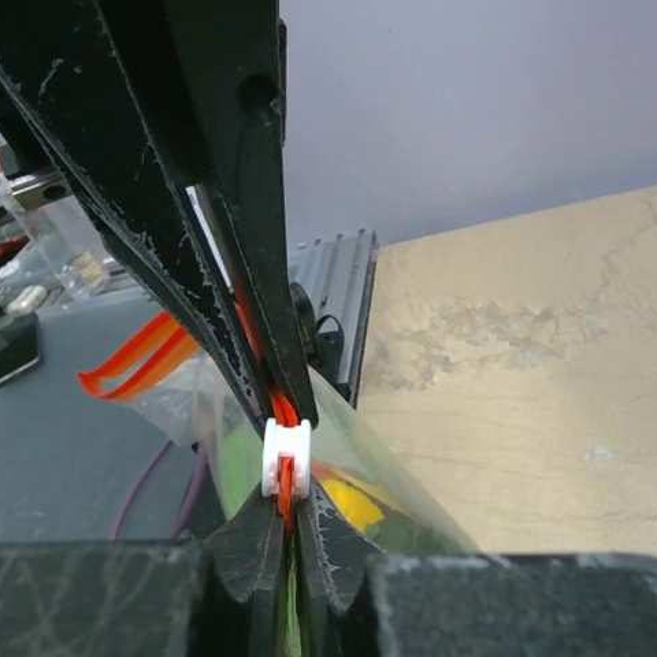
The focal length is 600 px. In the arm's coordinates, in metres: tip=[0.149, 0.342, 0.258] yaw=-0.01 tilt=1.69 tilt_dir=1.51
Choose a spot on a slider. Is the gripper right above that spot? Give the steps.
Slider: pixel (285, 456)
Spot straight below the gripper: below the picture
Offset right in the picture: about 0.003 m
Offset up in the picture: about -0.004 m
Picture right, in the arm's axes = (cos(yaw), sin(yaw)) = (cos(-0.01), sin(-0.01)) = (1.000, -0.010)
Picture up, in the arm's axes = (-sin(yaw), cos(yaw)) = (0.010, 1.000)
Move = offset right * picture right + offset up * picture up = 0.003 * (1.000, -0.010) + (-0.004) * (0.010, 1.000) = (0.003, -0.004) m
New position = tip + move = (0.149, 0.342) + (0.003, -0.004) = (0.152, 0.338) m
Distance to move = sqrt(0.003^2 + (-0.004)^2) = 0.005 m
Lined up (within 0.02 m)? 0.005 < 0.02, so yes
